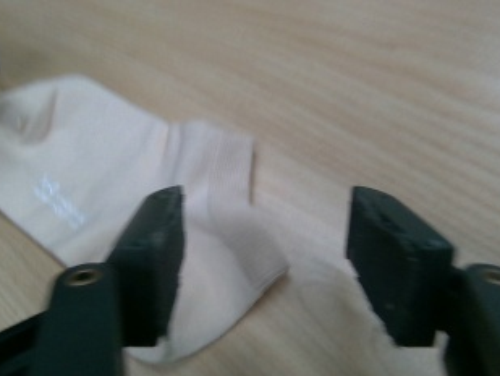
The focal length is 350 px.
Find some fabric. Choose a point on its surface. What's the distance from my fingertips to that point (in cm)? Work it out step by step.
Where the fingertips would meet: pixel (266, 214), depth ≈ 11.2 cm
Fabric: pixel (67, 156), depth ≈ 18.0 cm
Forward = object depth - fingertip depth = 18.0 - 11.2 = 6.8 cm
Right of the fingertips ≈ -9.7 cm
Down from the fingertips ≈ -2.6 cm
Straight-line distance = sqrt(forward^2 + right^2 + down^2) = sqrt(6.8^2 + (-9.7)^2 + (-2.6)^2) = 12.1 cm
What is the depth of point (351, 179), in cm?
14.8
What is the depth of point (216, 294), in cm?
13.2
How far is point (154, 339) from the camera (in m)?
0.073
